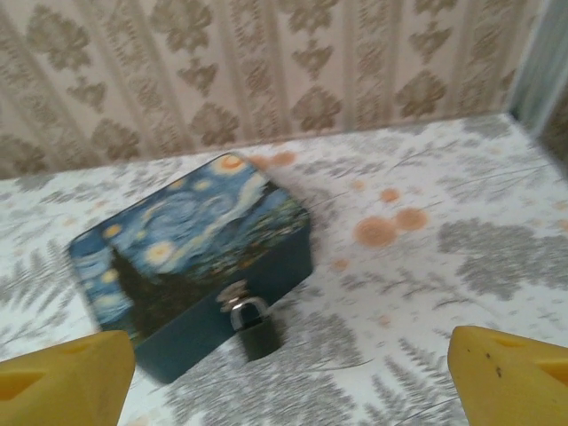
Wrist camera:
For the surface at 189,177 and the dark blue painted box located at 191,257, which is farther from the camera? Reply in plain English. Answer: Farther: the surface at 189,177
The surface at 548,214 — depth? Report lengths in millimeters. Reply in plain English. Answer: The camera is 341 millimeters from the surface at 548,214.
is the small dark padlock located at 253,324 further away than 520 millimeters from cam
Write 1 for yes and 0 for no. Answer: 0
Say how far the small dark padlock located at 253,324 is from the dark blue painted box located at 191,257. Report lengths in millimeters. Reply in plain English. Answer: Roughly 71 millimeters in a straight line.
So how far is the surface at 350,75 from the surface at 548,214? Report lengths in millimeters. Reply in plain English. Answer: Looks like 267 millimeters.
